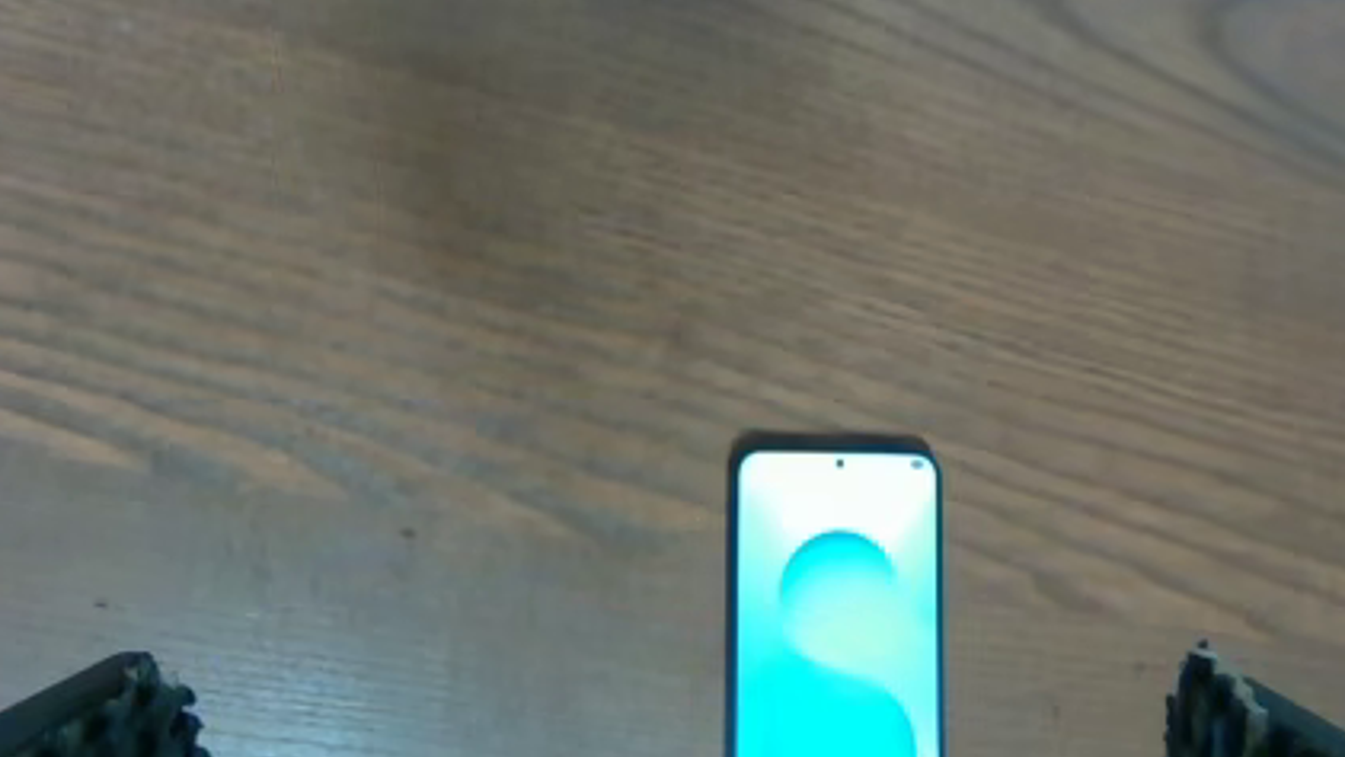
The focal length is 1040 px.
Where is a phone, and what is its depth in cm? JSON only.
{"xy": [832, 675], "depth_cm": 34.7}
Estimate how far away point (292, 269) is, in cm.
32.8
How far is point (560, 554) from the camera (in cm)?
33.8
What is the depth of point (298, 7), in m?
0.338
